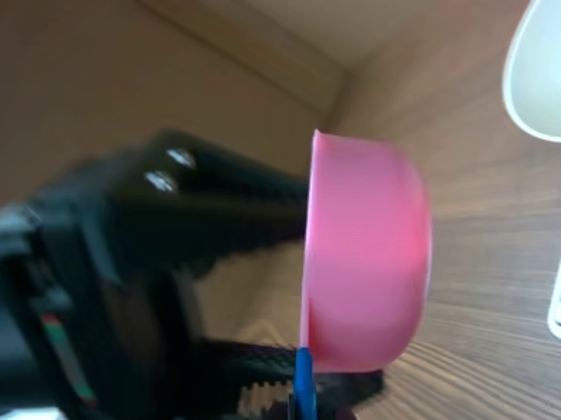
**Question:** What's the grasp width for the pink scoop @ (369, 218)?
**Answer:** 3.0 cm.

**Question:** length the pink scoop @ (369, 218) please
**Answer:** 6.0 cm.

